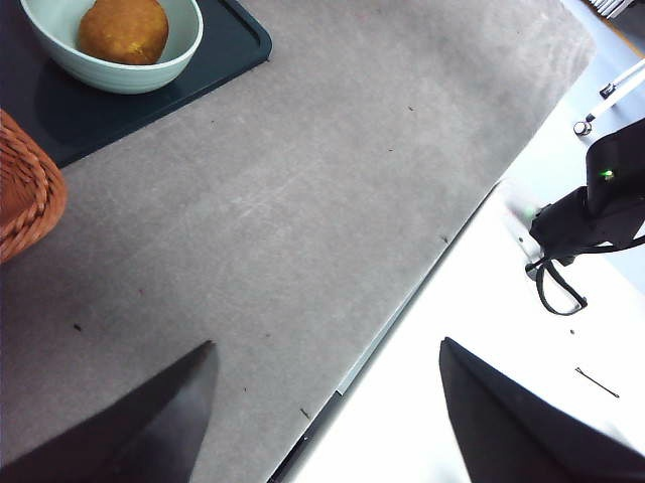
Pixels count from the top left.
Which way in the frame, right or left, does the bowl at (60,51) need to be nudged to align with the gripper? Right.
In this frame, does nudging the gripper right put more distance between it and the yellowish fruit at (124,28)? (yes/no) Yes.
Moving 10 cm along the pointing direction, do the gripper's fingertips overshoot the yellowish fruit at (124,28)? (yes/no) No.
